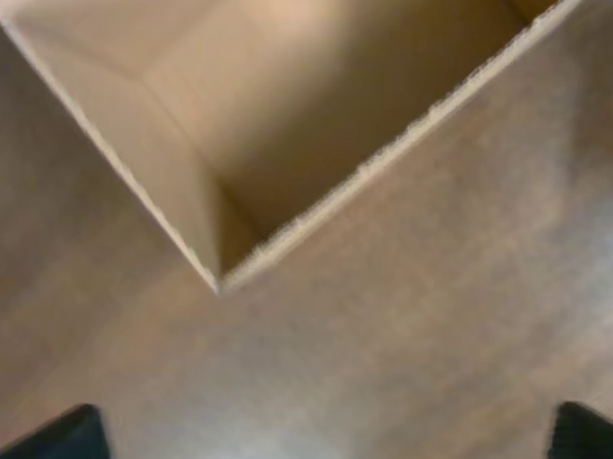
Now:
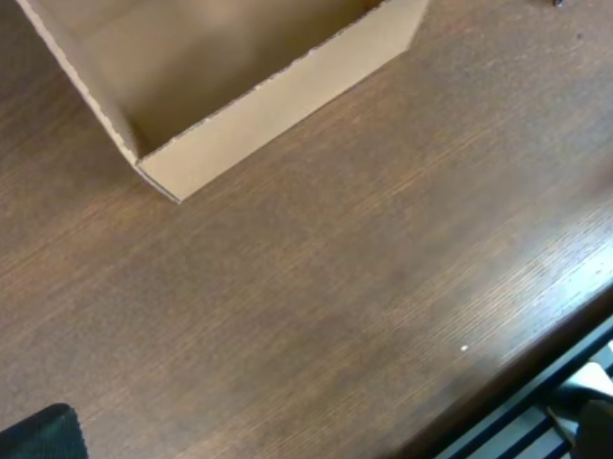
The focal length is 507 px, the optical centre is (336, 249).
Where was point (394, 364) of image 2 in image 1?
[539, 433]
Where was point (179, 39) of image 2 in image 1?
[253, 57]
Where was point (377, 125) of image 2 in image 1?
[510, 140]
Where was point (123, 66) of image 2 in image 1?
[192, 100]
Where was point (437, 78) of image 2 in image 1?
[594, 66]
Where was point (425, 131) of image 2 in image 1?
[577, 142]
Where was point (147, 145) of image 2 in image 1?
[230, 196]
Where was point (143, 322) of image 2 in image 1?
[249, 394]
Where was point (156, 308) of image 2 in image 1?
[261, 378]
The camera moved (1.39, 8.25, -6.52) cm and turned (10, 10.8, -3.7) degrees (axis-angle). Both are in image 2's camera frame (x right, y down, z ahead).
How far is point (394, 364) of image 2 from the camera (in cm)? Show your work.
Same point in image 1: (539, 433)
Lens distortion: small
Without the rotation = (539, 433) rotated by (-10, -10.8, 3.7) degrees = (431, 538)
Disparity in y = 538 - 364 = 174 px
Pixels from centre = 538 - 249 = 289 px
Depth = (focal length · move down - pixels from centre · move ahead) / disparity = (507 · 8.25 - 289 · (-6.52)) / 174 = (4182.75 - (-1884.28)) / 174 = 6067.03 / 174 = 34.9 cm
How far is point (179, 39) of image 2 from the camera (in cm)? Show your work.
Same point in image 1: (253, 57)
Lens distortion: small
Without the rotation = (253, 57) rotated by (-10, -10.8, 3.7) degrees = (167, 139)
Disparity in y = 139 - 39 = 100 px
Pixels from centre = 139 - 249 = -110 px
Depth = (focal length · move down - pixels from centre · move ahead) / disparity = (507 · 8.25 - (-110) · (-6.52)) / 100 = (4182.75 - 717.2) / 100 = 3465.55 / 100 = 34.7 cm
